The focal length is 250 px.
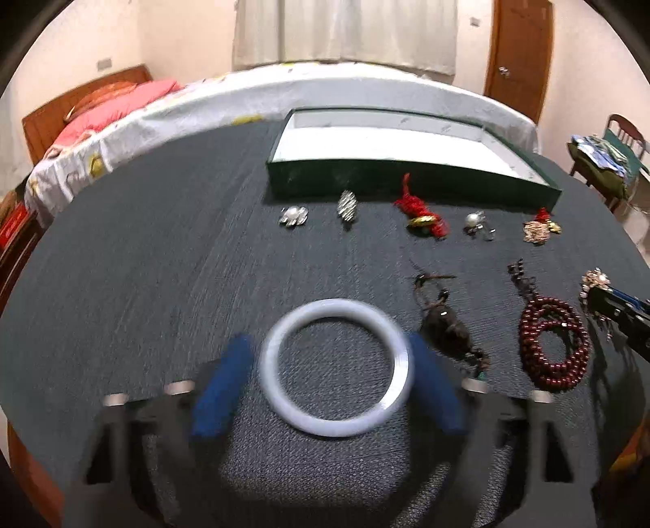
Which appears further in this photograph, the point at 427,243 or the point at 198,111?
the point at 198,111

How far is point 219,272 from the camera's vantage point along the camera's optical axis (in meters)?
0.15

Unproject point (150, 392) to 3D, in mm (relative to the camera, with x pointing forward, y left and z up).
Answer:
(97, 96, -65)

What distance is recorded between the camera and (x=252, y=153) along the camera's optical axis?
29.4 centimetres

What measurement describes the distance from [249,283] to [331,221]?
7.7cm

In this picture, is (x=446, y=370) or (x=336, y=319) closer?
(x=446, y=370)

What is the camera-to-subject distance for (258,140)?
33.8cm

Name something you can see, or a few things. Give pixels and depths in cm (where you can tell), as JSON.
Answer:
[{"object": "crystal brooch", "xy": [347, 205], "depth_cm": 18.4}, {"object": "pearl brooch", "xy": [292, 215], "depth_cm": 18.1}, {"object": "dark pendant cord", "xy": [443, 321]}, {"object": "red knot charm", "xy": [420, 213], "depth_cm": 17.8}, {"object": "white jade bangle", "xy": [335, 367]}, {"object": "pearl ring", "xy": [477, 223]}]

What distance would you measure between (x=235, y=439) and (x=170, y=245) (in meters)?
0.15

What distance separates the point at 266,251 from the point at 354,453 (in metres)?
0.13

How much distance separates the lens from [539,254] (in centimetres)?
16.2

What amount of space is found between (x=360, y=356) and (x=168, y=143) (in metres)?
0.60

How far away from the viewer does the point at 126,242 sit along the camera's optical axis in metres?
0.18

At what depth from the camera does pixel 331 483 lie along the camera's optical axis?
2.99 inches

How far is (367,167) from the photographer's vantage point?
0.18m

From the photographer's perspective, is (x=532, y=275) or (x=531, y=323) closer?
(x=531, y=323)

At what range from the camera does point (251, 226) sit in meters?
0.18

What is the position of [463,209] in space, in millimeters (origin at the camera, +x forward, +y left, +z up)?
(198, -123, 57)
